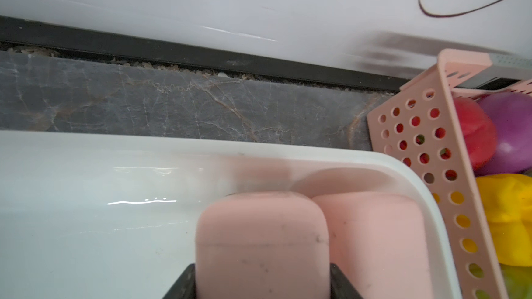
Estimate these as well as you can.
<question>wrist cam says up or down from the gripper axis for the pink sharpener at 260,245?</question>
<answer>Should be up.</answer>
<question>how far is the hand from the white box at 71,229 at the finger tips
Use centimetres.</question>
<answer>Roughly 13.0 centimetres.</answer>
<question>distance camera the pink sharpener at 260,245
Use centimetres.</question>
<answer>The camera is 7.5 centimetres from the pink sharpener at 260,245.</answer>
<question>Give the lateral move that would center the gripper on the pink sharpener at 260,245. Use centimetres.</question>
<answer>My estimate is 0.1 centimetres to the left.</answer>
